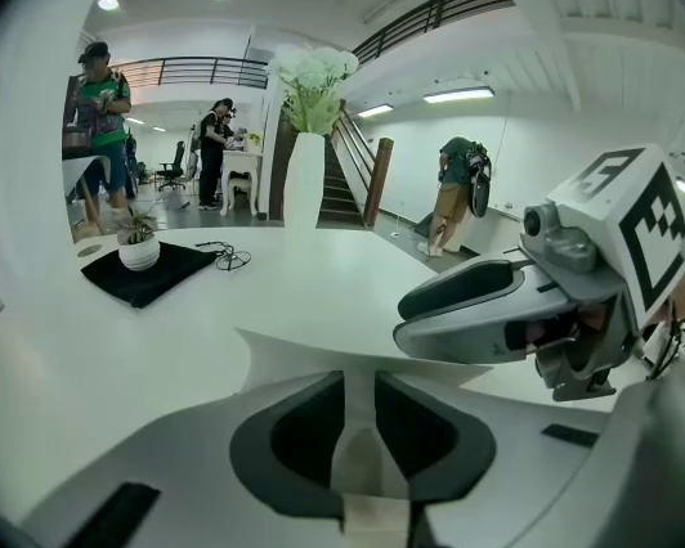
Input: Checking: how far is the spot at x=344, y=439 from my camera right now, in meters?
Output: 0.107 m.
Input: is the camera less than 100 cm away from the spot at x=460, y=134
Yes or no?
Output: No.
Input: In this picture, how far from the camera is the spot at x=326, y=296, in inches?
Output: 10.0 in.
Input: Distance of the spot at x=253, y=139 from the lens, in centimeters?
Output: 196.8 cm.
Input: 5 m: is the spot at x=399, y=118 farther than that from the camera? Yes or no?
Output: No.
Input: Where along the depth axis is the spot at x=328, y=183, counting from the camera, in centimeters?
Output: 298.8 cm.
